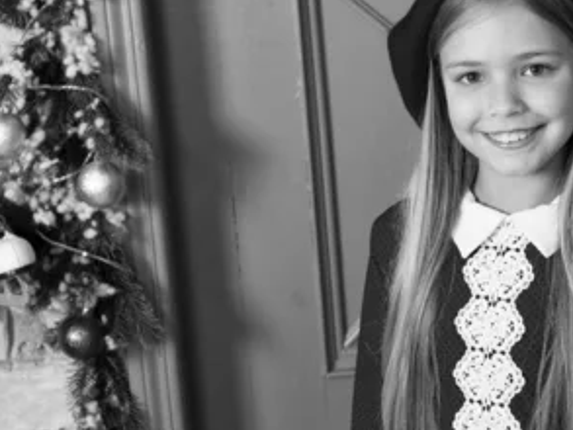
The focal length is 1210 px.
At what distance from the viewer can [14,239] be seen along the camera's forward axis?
5.48 ft

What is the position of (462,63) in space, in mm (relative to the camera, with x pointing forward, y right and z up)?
(1423, 209, 180)

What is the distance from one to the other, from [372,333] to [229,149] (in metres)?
0.47

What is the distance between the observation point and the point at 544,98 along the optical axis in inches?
55.1

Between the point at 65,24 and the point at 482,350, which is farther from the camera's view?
the point at 65,24

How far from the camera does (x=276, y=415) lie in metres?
2.04

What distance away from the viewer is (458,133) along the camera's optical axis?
1.47 metres

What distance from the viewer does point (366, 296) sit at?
1662mm

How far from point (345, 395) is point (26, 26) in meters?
0.79

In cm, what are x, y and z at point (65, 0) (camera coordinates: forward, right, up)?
(177, -32, 31)

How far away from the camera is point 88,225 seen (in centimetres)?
180

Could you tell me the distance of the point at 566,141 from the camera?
4.81 ft

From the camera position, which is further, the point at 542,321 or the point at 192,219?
the point at 192,219

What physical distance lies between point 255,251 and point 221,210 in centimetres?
9

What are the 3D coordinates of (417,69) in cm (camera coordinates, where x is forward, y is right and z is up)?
(150, 16, 18)

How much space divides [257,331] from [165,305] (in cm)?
20

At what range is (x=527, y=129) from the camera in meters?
1.41

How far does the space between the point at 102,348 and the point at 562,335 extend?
2.32 ft

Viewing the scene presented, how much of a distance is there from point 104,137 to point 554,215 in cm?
67

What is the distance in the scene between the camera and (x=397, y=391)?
1.53 metres

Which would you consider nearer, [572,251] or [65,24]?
[572,251]
